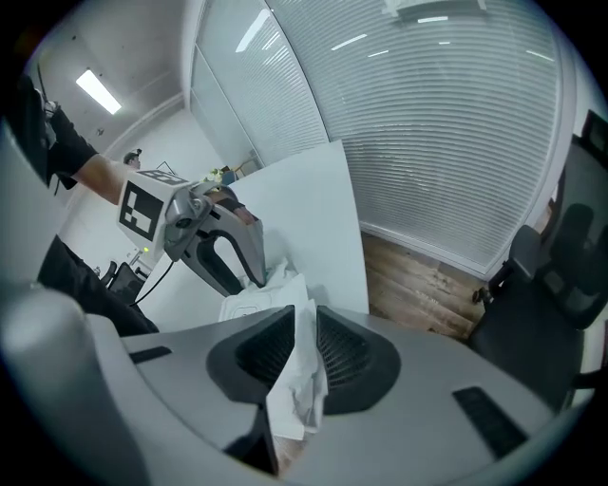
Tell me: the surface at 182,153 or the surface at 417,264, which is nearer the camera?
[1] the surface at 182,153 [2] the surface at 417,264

2

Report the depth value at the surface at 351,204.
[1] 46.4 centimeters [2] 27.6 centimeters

2

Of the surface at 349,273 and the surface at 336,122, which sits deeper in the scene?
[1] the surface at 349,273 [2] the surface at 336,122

2

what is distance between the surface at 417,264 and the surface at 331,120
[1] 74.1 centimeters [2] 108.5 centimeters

2

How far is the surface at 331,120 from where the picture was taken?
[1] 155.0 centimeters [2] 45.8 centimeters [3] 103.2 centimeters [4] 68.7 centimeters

4

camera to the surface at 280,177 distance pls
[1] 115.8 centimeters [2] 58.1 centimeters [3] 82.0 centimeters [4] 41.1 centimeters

2

